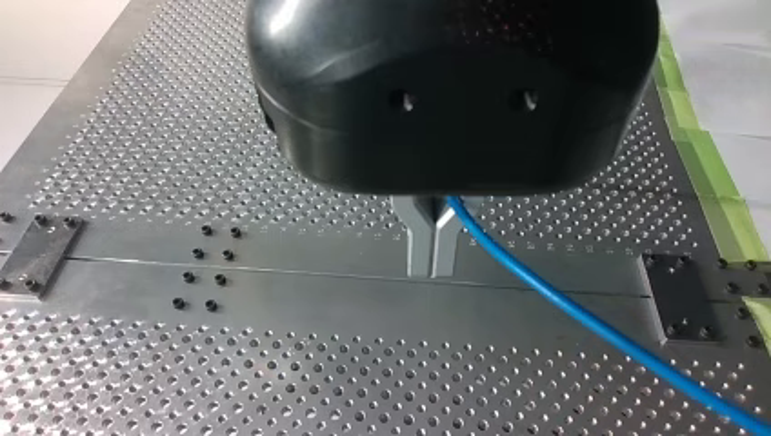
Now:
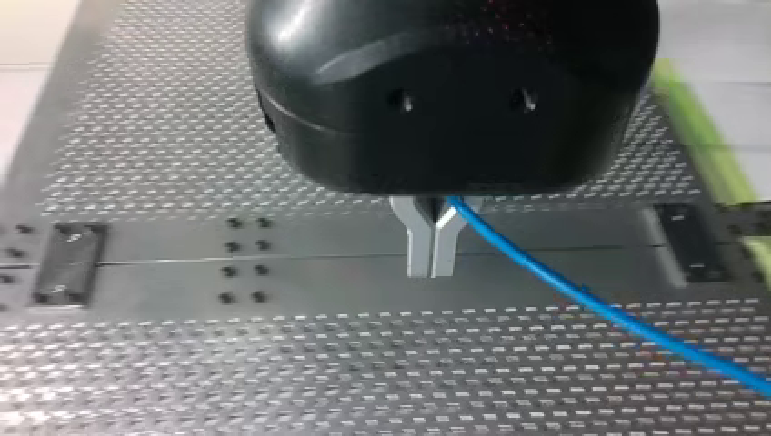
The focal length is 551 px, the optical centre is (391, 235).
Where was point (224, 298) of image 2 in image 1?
[178, 304]
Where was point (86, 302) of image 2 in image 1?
[44, 293]
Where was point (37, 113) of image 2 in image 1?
[50, 113]
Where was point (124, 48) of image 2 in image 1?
[148, 60]
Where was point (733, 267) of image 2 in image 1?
[726, 328]
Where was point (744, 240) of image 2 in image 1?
[743, 300]
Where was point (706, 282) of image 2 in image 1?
[689, 341]
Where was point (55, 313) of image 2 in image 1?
[12, 300]
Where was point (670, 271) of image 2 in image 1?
[652, 325]
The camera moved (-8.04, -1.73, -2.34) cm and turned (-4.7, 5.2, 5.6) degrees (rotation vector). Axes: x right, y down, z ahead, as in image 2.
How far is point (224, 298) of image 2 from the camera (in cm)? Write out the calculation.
Match in image 1: (178, 304)
Lens distortion: small
Without the rotation = (178, 304) rotated by (4.7, -5.2, -5.6) degrees = (126, 284)
Disparity in x = 126 - 224 = -98 px
Pixels from centre = 126 - 391 = -265 px
Depth = (focal length * move right - pixels from centre * move ahead) / disparity = (551 * (-8.04) - (-265) * (-2.34)) / (-98) = (-4430.04 - 620.1) / (-98) = -5050.14 / (-98) = 51.5 cm
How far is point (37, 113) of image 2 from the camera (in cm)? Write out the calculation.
Match in image 1: (50, 113)
Lens distortion: small
Without the rotation = (50, 113) rotated by (4.7, -5.2, -5.6) degrees = (-45, 95)
Disparity in x = -45 - 37 = -82 px
Pixels from centre = -45 - 391 = -436 px
Depth = (focal length * move right - pixels from centre * move ahead) / disparity = (551 * (-8.04) - (-436) * (-2.34)) / (-82) = (-4430.04 - 1020.24) / (-82) = -5450.28 / (-82) = 66.5 cm
